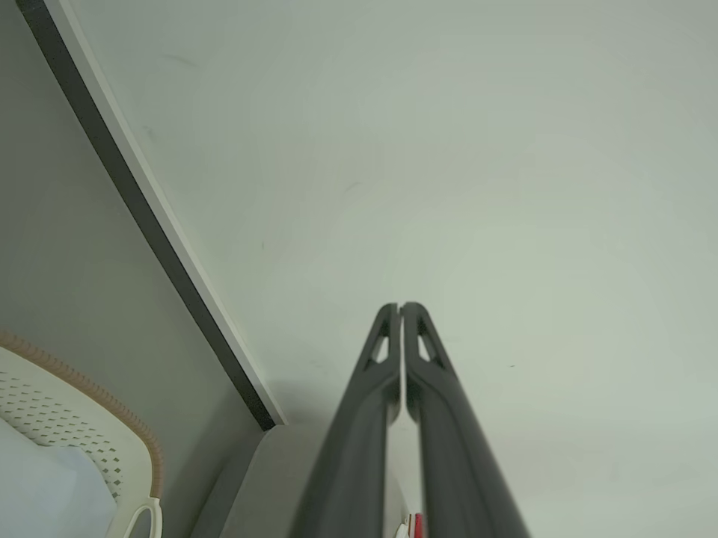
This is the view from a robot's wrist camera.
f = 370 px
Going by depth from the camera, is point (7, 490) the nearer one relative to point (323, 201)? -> Yes
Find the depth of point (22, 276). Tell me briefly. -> I'd say 47.2 centimetres.
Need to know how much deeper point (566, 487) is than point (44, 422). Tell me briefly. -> Roughly 48.9 centimetres.
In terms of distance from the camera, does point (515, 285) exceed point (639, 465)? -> No
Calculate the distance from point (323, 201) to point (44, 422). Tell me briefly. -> roughly 43.2 centimetres
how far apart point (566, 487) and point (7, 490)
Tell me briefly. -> About 110.2 centimetres.
